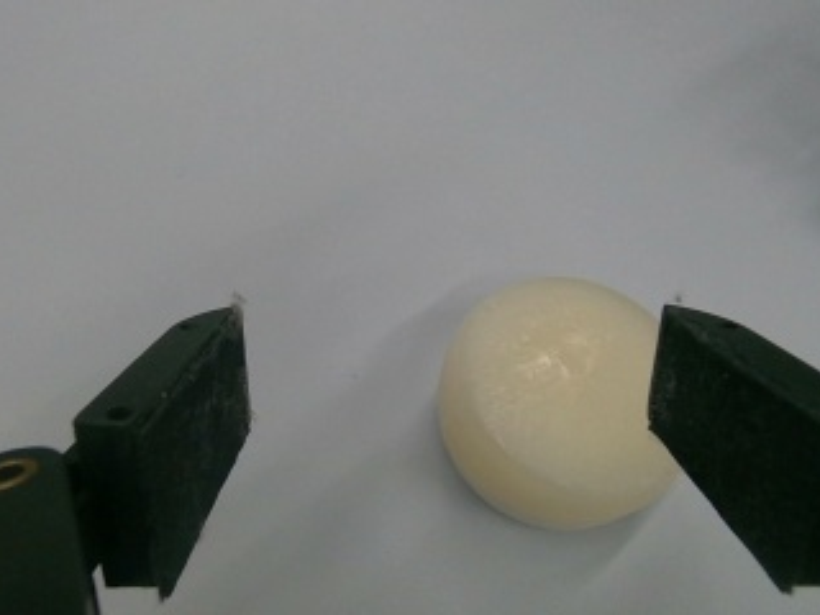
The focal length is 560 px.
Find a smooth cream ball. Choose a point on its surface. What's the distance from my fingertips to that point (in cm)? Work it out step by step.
Where the fingertips would meet: at (439, 344), depth ≈ 11.4 cm
Smooth cream ball: at (559, 454), depth ≈ 12.7 cm
Ahead = object depth - fingertip depth = 12.7 - 11.4 = 1.3 cm
Right of the fingertips ≈ 2.9 cm
Down from the fingertips ≈ 2.6 cm
Total distance = sqrt(ahead^2 + right^2 + down^2) = sqrt(1.3^2 + 2.9^2 + 2.6^2) = 4.1 cm
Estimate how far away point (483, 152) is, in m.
0.234
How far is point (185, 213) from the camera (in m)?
0.208
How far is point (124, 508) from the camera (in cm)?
6.6
